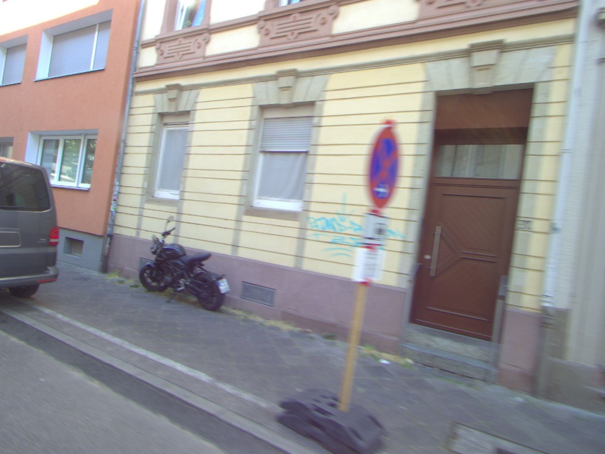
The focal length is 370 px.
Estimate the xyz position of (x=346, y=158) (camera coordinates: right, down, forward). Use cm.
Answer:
(65, -98, 565)

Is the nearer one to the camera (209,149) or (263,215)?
(263,215)

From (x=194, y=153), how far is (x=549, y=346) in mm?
6224

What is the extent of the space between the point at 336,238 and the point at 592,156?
3126mm

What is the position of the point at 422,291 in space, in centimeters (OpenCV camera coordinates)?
(177, 91, 560)

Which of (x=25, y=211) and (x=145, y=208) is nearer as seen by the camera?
(x=25, y=211)

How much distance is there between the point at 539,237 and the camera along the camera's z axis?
14.7 ft

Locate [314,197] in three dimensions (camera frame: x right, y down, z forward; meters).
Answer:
(0.17, -0.44, 5.85)

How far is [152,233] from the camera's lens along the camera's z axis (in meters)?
7.56

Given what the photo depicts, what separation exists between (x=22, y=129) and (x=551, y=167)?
1231 cm

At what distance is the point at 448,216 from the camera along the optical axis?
18.3 ft

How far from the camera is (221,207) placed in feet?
22.1

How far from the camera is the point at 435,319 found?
5471 millimetres

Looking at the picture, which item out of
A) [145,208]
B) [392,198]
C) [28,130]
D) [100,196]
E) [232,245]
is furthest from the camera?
[28,130]

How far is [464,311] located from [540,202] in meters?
1.72

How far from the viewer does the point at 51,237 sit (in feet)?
16.6

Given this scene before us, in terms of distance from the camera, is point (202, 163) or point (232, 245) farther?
point (202, 163)

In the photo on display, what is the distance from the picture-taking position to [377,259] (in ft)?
9.18

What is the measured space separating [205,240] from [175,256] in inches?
30.7

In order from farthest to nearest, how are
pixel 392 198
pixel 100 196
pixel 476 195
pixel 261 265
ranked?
pixel 100 196 > pixel 261 265 > pixel 476 195 > pixel 392 198

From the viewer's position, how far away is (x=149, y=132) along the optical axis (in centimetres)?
783

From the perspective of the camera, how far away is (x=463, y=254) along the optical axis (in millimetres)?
5406

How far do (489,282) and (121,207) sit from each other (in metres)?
7.23
